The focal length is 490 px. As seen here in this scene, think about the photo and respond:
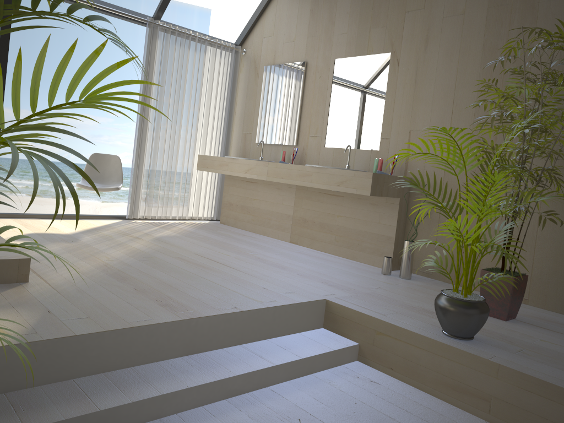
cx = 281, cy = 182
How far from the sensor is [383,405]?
217 centimetres

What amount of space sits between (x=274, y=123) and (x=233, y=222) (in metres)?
1.21

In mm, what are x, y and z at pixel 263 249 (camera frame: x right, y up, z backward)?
(-162, -593, -4280)

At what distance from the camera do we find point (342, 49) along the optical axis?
15.4 ft

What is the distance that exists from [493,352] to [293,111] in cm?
334

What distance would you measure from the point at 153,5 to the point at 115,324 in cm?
1459

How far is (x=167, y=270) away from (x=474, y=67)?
8.80 feet

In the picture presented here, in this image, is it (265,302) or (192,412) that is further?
(265,302)

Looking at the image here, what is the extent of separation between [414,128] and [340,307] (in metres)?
1.89

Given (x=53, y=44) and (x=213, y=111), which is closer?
(x=213, y=111)

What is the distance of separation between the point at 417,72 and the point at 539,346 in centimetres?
238

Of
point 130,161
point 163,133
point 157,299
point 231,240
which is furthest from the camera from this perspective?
point 130,161

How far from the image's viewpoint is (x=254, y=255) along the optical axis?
13.0ft

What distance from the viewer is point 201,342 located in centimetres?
227

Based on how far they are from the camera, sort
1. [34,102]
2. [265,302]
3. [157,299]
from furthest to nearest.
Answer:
[265,302]
[157,299]
[34,102]

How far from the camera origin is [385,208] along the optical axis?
4.04 meters

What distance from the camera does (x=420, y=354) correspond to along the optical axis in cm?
238

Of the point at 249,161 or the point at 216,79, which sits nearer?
the point at 249,161

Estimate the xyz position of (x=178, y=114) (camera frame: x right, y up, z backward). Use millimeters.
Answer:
(-1132, 739, -5344)

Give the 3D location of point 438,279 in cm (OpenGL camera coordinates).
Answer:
(122, -76, -380)

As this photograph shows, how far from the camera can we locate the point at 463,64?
3764mm

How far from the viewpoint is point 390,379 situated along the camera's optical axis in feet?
8.07

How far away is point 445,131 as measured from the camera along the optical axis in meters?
2.23
